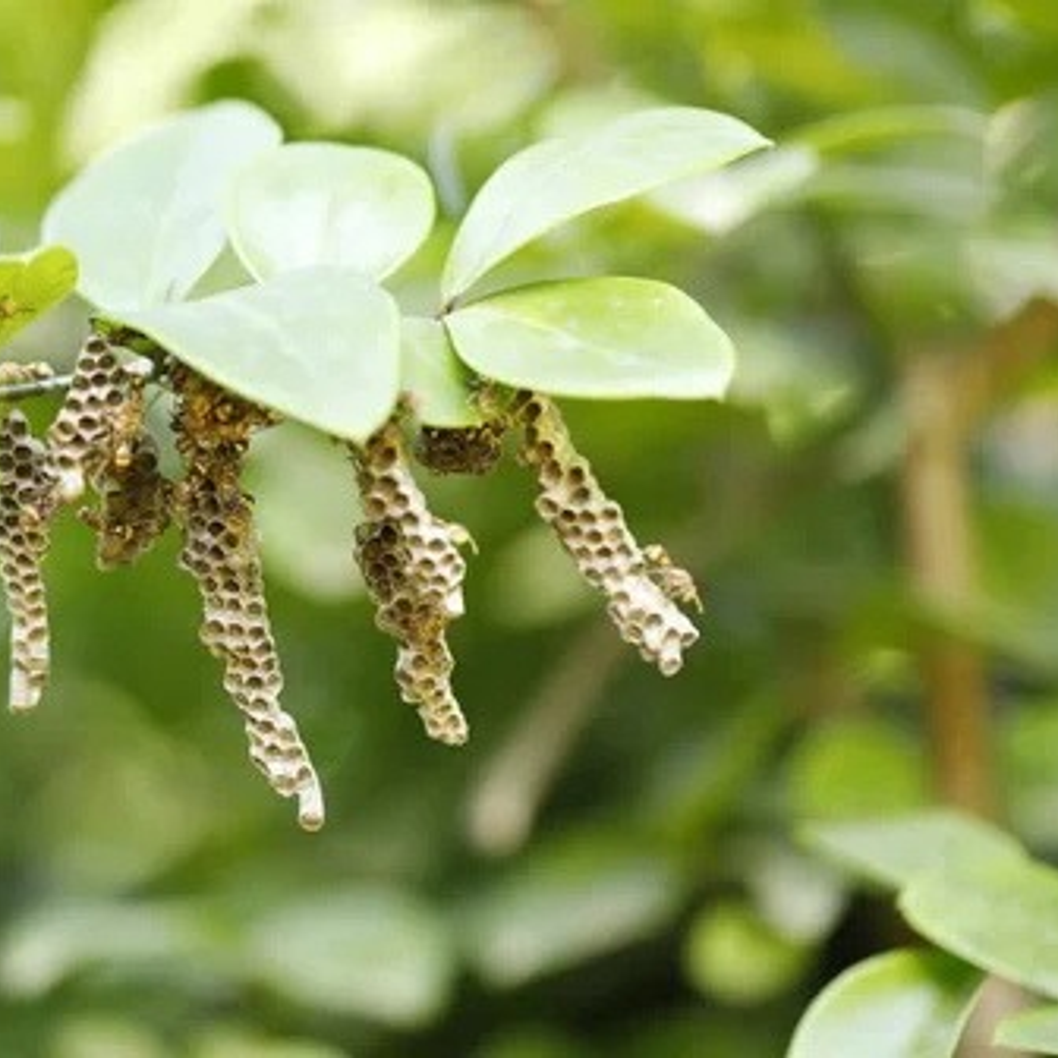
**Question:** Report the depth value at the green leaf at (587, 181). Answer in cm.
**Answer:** 48.4 centimetres

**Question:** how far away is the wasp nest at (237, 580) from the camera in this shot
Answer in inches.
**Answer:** 19.4 inches

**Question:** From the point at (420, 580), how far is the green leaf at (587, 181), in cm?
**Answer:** 6.9 centimetres

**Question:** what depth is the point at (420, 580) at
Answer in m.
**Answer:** 0.478 metres

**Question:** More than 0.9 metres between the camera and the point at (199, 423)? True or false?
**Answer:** false

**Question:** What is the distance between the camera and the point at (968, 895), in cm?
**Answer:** 56.4 centimetres

